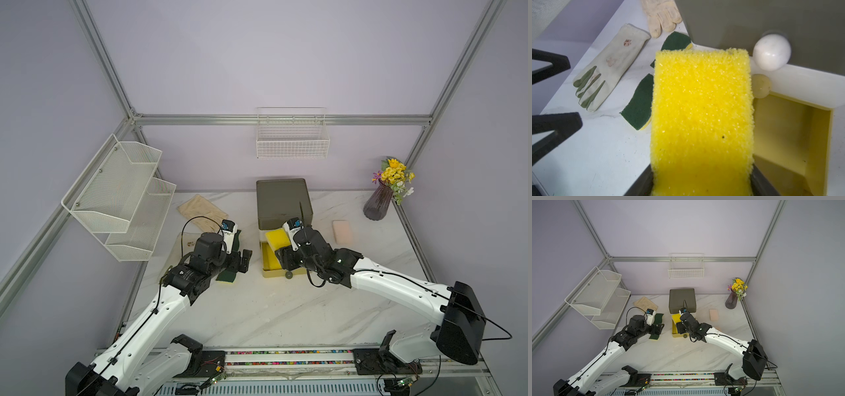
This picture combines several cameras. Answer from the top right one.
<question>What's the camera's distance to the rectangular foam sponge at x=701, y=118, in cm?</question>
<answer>Roughly 9.0 cm.</answer>
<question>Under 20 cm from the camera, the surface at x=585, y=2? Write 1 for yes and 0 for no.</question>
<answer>0</answer>
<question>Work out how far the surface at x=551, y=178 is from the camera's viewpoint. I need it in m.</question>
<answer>Roughly 0.374 m.</answer>
